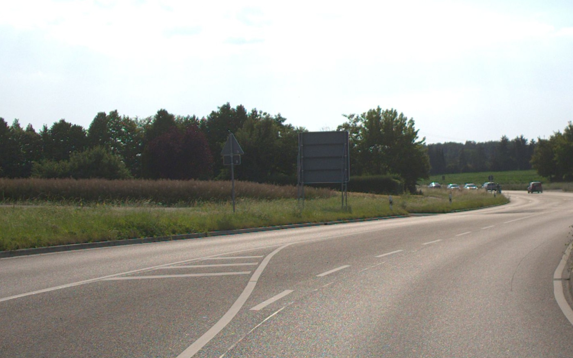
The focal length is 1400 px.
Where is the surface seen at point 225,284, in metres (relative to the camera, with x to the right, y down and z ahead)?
(-0.89, 1.53, 20.42)

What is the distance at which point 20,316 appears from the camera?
50.4ft

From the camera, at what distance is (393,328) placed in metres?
14.6

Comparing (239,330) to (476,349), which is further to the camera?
(239,330)

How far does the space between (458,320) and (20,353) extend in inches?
211

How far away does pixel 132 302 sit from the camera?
17.3 m

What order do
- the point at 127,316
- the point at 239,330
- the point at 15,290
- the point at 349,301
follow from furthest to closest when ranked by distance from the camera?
the point at 15,290 > the point at 349,301 > the point at 127,316 > the point at 239,330

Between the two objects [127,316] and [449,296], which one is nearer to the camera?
[127,316]

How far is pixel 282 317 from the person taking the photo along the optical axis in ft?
51.3

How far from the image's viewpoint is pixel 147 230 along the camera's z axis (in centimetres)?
3679

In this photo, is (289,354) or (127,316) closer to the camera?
(289,354)

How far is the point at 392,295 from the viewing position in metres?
18.8

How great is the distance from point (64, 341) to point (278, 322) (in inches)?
114

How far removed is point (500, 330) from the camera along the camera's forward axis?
14.4 m

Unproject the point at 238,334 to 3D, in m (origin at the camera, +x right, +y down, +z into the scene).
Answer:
(-0.47, 1.53, 13.85)

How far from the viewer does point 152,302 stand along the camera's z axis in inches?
682

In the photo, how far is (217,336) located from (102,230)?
20722 millimetres

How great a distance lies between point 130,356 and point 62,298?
5901 mm

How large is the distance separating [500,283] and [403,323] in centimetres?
614

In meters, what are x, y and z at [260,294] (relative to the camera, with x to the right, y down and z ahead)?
(-0.34, 1.54, 18.82)

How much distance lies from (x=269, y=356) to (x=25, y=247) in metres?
17.9

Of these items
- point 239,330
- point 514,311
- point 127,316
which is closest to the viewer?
point 239,330

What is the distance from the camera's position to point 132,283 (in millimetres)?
20574
